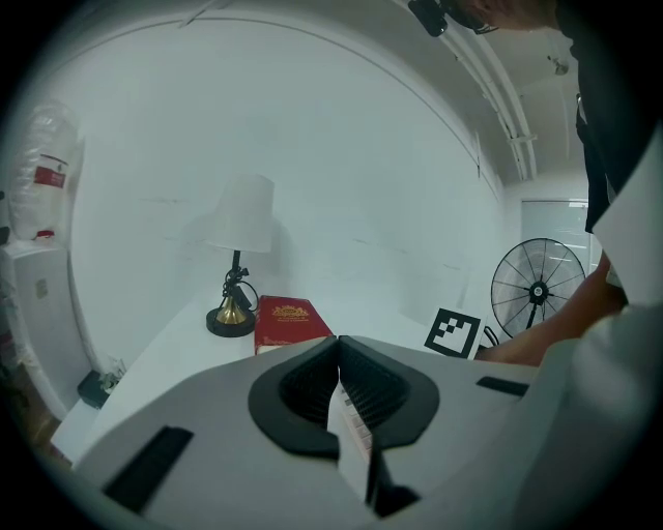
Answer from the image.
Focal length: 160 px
Is it the surface at <422, 274> or the surface at <471, 264> that's closer to the camera? -> The surface at <422, 274>.
Is it the surface at <276, 324> or the surface at <454, 292> that's closer to the camera? -> The surface at <276, 324>.
Is it the surface at <238, 329> or the surface at <419, 314> that's closer to the camera? -> The surface at <238, 329>.
what is distance of the surface at <237, 218> to the camera
Round it. Write numbers in words. -> Twenty-eight centimetres.
